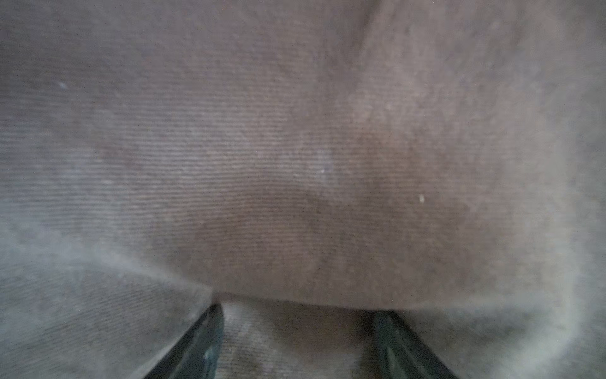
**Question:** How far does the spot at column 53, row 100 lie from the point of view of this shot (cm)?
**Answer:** 7.3 cm.

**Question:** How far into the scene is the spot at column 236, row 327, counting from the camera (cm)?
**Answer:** 9.3 cm.

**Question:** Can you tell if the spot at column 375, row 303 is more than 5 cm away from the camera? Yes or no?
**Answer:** Yes.

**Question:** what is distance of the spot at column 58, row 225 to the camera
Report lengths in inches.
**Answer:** 3.0 in.

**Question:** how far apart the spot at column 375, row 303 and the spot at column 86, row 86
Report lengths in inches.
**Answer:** 5.2 in.

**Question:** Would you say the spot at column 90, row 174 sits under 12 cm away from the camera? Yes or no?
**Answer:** Yes.

